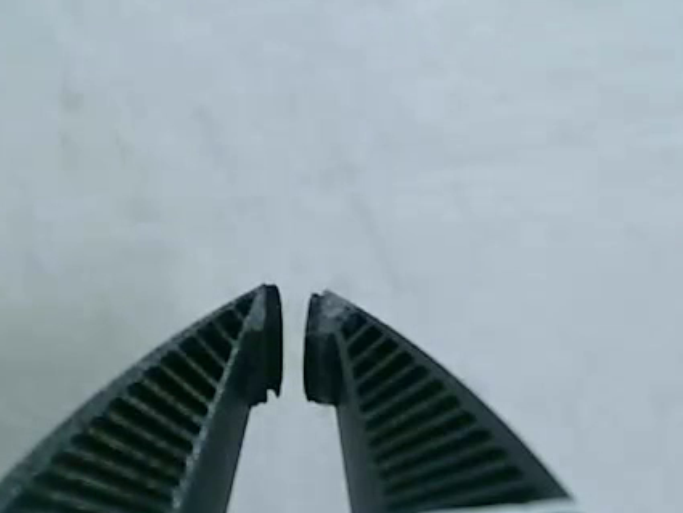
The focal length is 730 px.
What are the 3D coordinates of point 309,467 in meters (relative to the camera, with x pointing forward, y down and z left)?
(0.190, 0.053, 0.008)

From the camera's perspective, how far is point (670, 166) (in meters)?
0.211

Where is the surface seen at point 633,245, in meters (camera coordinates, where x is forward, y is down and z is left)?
(0.206, -0.003, -0.080)

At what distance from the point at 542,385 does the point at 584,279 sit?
1.23 inches

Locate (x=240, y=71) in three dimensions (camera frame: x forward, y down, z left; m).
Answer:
(0.210, -0.054, 0.030)

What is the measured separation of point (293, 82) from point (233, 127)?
22 mm

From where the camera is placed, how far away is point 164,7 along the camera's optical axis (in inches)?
8.40

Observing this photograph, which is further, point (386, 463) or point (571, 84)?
point (571, 84)

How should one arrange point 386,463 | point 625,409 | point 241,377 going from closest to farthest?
point 386,463, point 241,377, point 625,409

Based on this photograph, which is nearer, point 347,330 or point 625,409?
point 347,330

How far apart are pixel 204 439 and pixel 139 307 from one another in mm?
106

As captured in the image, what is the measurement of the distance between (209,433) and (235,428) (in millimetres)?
16

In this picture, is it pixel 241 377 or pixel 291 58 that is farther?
pixel 291 58

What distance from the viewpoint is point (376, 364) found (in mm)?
113

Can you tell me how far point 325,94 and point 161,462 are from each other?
0.140 meters

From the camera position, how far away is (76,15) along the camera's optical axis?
211 mm

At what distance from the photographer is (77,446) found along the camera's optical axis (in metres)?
0.094

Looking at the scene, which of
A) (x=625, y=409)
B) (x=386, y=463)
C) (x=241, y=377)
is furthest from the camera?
(x=625, y=409)

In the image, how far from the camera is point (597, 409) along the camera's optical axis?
19.6 centimetres

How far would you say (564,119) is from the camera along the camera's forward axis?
21.2cm

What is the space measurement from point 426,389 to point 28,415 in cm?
12.6

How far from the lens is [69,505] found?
0.084m

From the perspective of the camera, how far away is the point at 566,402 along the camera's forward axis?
19.6 cm
